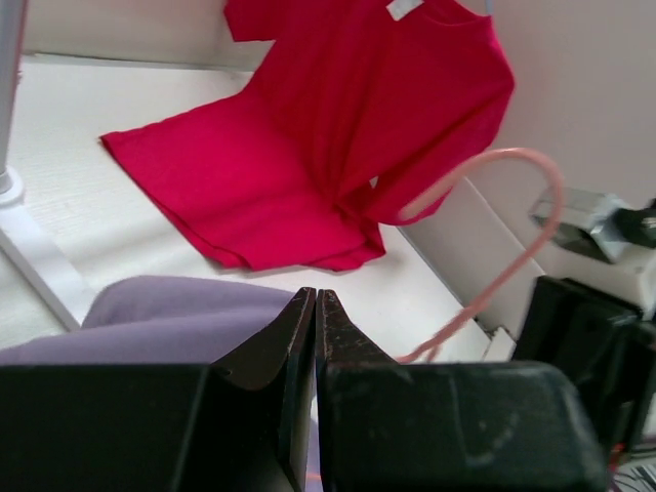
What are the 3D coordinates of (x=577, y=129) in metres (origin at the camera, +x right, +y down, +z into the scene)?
(0.388, -0.192, 0.624)

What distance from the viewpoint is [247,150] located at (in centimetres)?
63.8

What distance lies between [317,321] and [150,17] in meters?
0.682

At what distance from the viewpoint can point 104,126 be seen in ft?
1.651

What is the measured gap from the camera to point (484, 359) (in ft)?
2.300

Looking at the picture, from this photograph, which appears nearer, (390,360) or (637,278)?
(390,360)

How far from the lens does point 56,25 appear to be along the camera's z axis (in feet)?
1.734

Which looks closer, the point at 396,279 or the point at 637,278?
the point at 637,278

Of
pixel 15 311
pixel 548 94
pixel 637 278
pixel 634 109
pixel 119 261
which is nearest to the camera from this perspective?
pixel 637 278

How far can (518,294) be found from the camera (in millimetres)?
762

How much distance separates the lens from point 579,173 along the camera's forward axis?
64.0 cm

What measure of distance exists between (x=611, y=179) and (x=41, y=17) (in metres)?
0.837

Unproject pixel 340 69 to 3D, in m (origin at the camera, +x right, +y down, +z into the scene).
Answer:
(0.015, -0.281, 0.614)

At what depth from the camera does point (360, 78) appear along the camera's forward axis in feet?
2.006

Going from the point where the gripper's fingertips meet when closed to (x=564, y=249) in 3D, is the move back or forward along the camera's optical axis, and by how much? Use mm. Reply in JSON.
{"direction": "forward", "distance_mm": 92}

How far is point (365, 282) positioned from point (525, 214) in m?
0.324

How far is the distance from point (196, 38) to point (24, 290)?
1.777ft

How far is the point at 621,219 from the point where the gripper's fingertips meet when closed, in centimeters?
17.4

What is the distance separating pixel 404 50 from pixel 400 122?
0.319 ft

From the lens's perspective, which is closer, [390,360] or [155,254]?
[390,360]

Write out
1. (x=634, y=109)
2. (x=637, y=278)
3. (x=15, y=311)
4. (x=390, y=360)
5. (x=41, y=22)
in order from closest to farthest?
(x=390, y=360)
(x=637, y=278)
(x=15, y=311)
(x=41, y=22)
(x=634, y=109)

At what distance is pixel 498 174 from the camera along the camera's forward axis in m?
0.714

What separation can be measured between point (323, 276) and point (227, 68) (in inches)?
18.38

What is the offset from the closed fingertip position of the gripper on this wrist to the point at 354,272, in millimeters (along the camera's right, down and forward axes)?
(42, 16, 481)

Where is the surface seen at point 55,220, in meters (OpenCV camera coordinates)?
(-0.277, -0.031, 0.399)

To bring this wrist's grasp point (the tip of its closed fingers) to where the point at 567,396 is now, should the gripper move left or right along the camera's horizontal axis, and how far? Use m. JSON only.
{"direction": "right", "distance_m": 0.025}

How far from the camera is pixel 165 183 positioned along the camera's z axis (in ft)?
1.651
